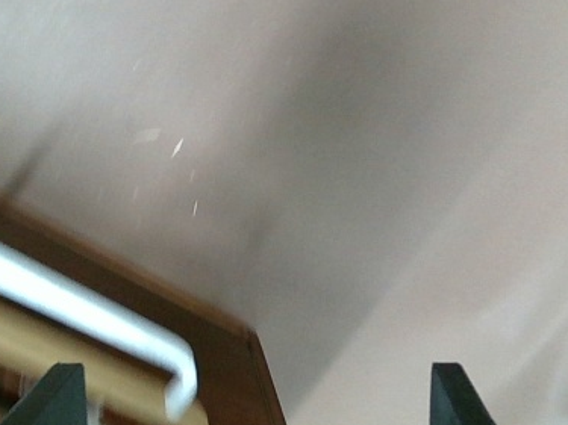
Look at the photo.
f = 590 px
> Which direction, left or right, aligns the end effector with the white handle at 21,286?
Going by the photo, left.
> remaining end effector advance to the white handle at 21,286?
9.6 cm in the pointing direction.
